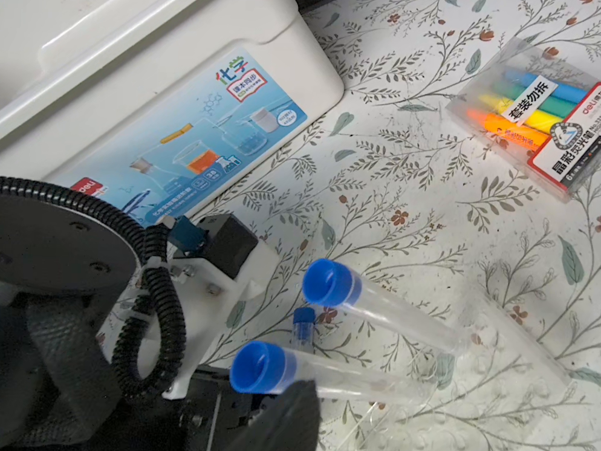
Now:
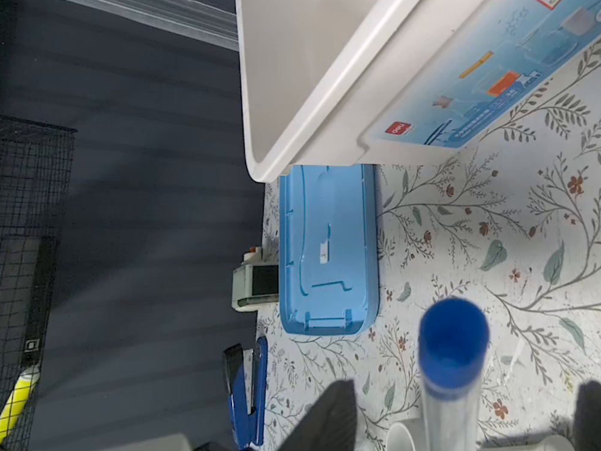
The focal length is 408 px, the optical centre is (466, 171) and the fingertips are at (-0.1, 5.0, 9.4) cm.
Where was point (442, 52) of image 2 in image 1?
[143, 111]
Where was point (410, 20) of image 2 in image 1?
[110, 74]
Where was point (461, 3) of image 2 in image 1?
[161, 73]
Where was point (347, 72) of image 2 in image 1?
[35, 99]
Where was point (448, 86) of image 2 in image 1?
[148, 148]
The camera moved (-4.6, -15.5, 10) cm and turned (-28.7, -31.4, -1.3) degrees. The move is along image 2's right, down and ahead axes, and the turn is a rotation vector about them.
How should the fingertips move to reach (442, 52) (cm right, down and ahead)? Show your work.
In image 1: (143, 111)
Lens distortion: small
Without the rotation = (143, 111) rotated by (28.7, 31.4, 1.3) degrees = (393, -98)
Shift in y = -98 - 52 = -150 px
Pixels from centre = -98 - 171 = -269 px
Depth = (focal length * move down - pixels from centre * move ahead) / shift = (408 * (-15.5) - (-269) * 10) / (-150) = (-6324 - (-2690)) / (-150) = -3634 / (-150) = 24.2 cm
Right of the camera: about -1.4 cm
Down from the camera: about -6.7 cm
From the fingertips = (right, down, depth) - fingertips = (-1.4, -6.7, 24.2) - (-0.1, 5.0, 9.4) = (-1.3, -11.7, 14.8) cm
Between the fingers? no
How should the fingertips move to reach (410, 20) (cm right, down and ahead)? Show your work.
In image 1: (110, 74)
Lens distortion: small
Without the rotation = (110, 74) rotated by (28.7, 31.4, 1.3) degrees = (362, -134)
Shift in y = -134 - 20 = -154 px
Pixels from centre = -134 - 171 = -305 px
Depth = (focal length * move down - pixels from centre * move ahead) / shift = (408 * (-15.5) - (-305) * 10) / (-154) = (-6324 - (-3050)) / (-154) = -3274 / (-154) = 21.3 cm
Right of the camera: about -2.9 cm
Down from the camera: about -7.4 cm
From the fingertips = (right, down, depth) - fingertips = (-2.9, -7.4, 21.3) - (-0.1, 5.0, 9.4) = (-2.8, -12.4, 11.9) cm
Between the fingers? no
